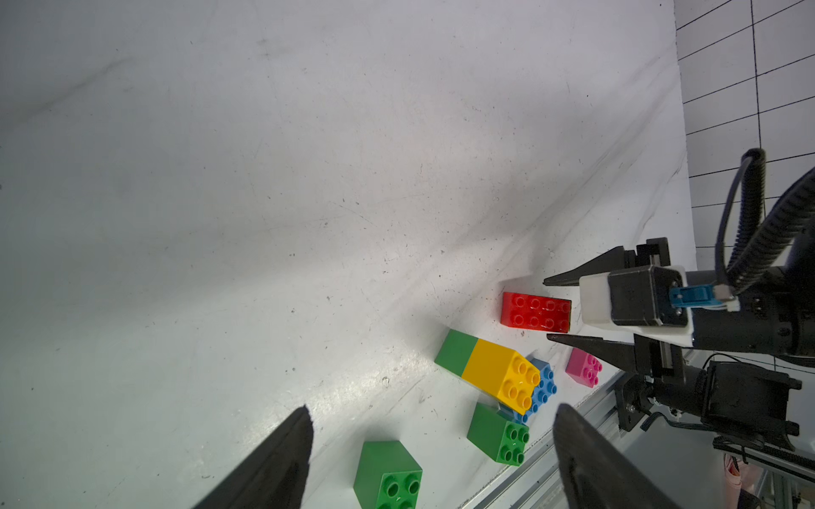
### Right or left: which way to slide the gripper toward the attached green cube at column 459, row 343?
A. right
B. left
A

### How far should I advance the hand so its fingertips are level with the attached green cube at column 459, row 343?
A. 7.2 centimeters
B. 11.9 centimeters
B

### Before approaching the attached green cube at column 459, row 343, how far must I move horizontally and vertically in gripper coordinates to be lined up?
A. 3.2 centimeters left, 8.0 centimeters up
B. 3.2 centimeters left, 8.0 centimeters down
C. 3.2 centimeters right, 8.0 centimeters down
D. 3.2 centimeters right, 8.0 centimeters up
C

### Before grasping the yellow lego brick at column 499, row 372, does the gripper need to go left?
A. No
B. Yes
A

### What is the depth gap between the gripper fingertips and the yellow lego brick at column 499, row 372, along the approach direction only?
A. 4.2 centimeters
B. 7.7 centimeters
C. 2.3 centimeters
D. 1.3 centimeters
B

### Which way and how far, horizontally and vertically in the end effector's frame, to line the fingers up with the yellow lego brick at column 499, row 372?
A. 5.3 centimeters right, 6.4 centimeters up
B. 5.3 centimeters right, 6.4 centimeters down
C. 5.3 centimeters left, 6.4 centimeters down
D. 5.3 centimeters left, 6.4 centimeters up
B

